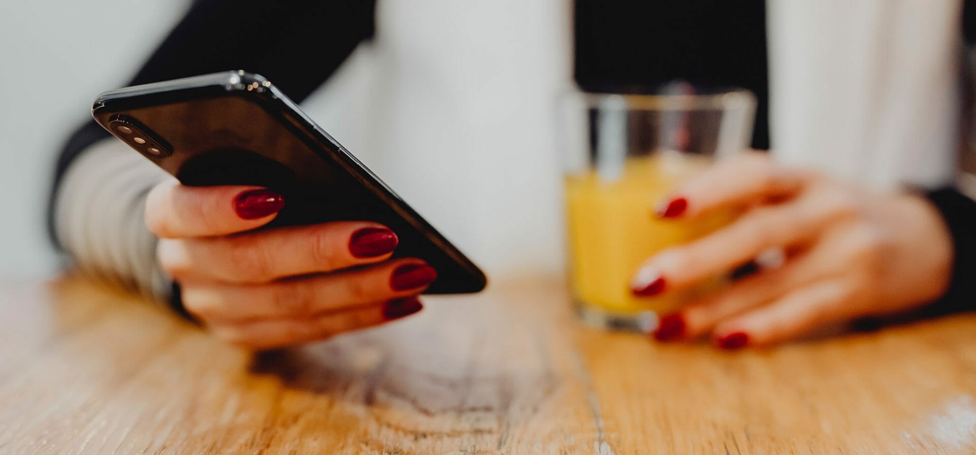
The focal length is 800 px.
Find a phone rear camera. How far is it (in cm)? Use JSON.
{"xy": [139, 137], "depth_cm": 25.3}
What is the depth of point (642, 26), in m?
0.532
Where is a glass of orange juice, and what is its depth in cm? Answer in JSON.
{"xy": [635, 184], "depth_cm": 39.0}
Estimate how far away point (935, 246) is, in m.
0.404
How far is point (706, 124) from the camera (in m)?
0.383
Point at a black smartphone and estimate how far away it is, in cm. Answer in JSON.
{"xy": [270, 159], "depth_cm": 25.2}
